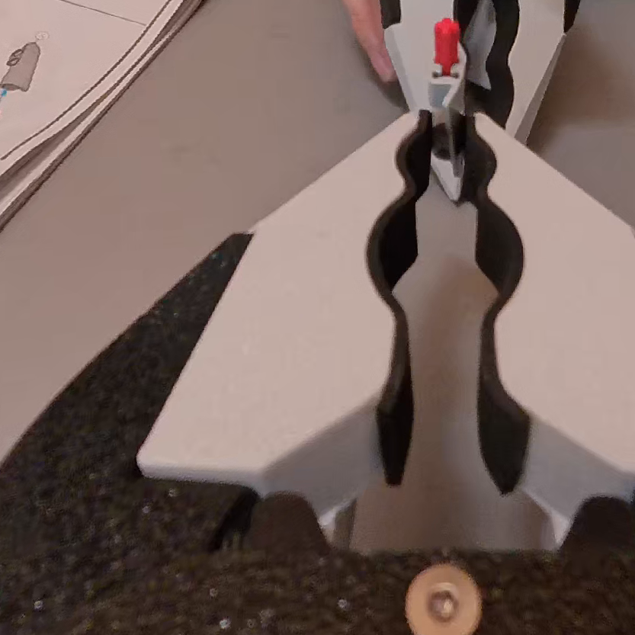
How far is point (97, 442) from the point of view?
3.05 inches

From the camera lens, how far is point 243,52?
0.817 ft

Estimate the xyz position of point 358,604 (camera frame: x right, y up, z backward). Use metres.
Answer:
(0.004, -0.022, -0.057)

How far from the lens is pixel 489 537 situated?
0.545 feet

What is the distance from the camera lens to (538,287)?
0.083 m

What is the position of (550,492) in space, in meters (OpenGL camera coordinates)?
(0.027, -0.020, -0.073)

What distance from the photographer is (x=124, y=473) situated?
0.074 metres

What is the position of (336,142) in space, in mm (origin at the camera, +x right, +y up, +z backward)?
(7, 67, -228)

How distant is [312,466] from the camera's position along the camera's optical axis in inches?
2.83

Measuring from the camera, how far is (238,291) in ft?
0.300

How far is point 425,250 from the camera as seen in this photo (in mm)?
206

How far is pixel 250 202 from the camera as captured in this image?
21.4 cm
